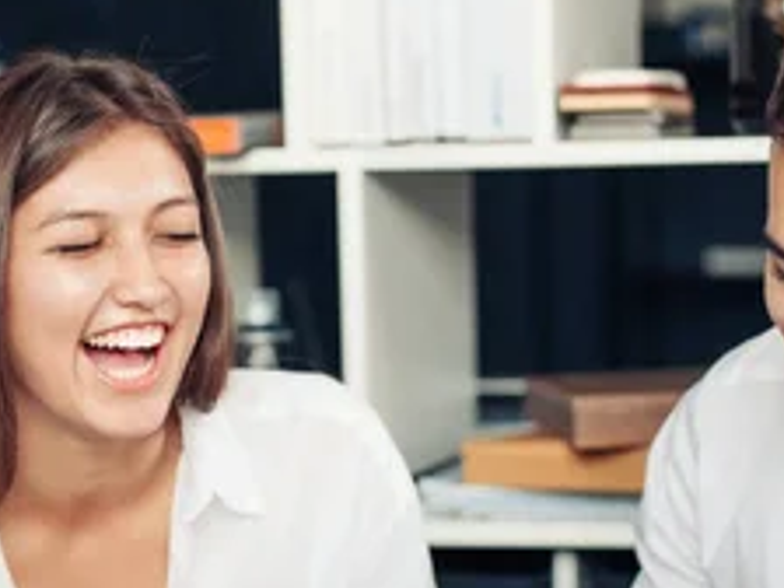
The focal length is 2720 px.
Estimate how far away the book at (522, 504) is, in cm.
265.4
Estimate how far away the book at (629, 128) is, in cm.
261.1
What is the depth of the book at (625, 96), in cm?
259.9
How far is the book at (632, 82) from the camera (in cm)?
260.7
